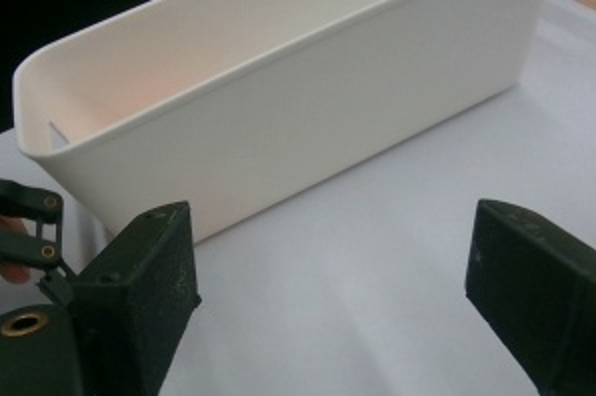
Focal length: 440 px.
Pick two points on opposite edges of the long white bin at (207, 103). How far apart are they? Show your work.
True size: about 22.5 cm
Edges: (15, 121), (441, 121)
Size in pixels = 441 - 15 = 426 px
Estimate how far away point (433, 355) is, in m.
0.191
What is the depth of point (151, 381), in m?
0.079
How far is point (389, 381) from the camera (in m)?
0.188
